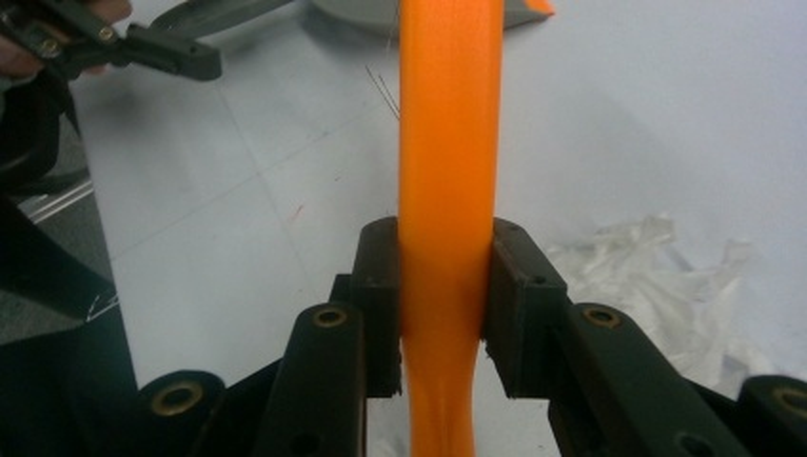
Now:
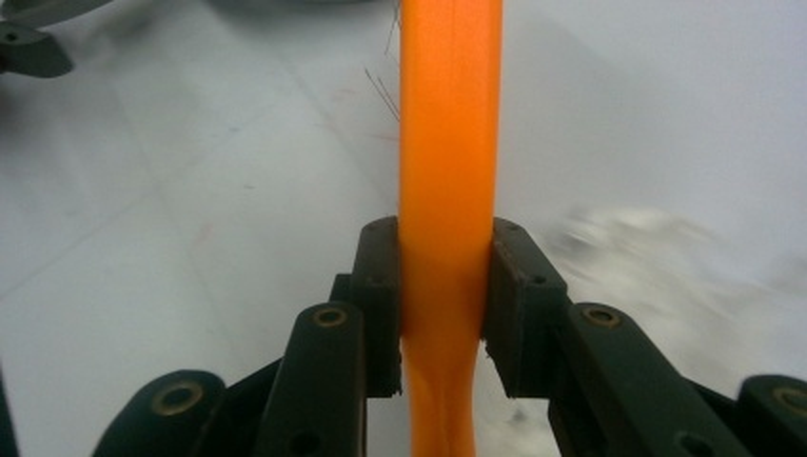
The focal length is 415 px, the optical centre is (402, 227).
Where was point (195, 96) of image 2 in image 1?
[292, 104]
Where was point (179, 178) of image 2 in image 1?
[277, 168]
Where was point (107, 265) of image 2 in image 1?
[213, 233]
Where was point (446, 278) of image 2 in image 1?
moved
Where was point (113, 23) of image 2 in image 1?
[226, 43]
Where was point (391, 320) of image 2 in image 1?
on the gripper
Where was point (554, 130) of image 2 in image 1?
[590, 152]
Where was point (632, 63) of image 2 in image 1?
[655, 105]
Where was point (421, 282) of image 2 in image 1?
moved
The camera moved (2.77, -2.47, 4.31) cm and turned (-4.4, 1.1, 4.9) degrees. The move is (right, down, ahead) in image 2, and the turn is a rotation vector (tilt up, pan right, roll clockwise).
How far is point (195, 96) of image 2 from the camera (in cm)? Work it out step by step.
Match in image 1: (292, 104)
Lens distortion: small
Without the rotation = (292, 104) rotated by (4.4, -1.1, -4.9) degrees = (269, 78)
Disparity in x = 269 − 195 = 74 px
Pixels from centre = 269 − 402 = -133 px
Depth = (focal length × move right − pixels from centre × move ahead) / disparity = (415 × 2.77 − (-133) × 4.31) / 74 = (1149.55 − (-573.23)) / 74 = 1722.78 / 74 = 23.3 cm
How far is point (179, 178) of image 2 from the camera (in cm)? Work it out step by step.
Match in image 1: (277, 168)
Lens distortion: small
Without the rotation = (277, 168) rotated by (4.4, -1.1, -4.9) degrees = (261, 146)
Disparity in x = 261 − 179 = 82 px
Pixels from centre = 261 − 402 = -141 px
Depth = (focal length × move right − pixels from centre × move ahead) / disparity = (415 × 2.77 − (-141) × 4.31) / 82 = (1149.55 − (-607.71)) / 82 = 1757.26 / 82 = 21.4 cm
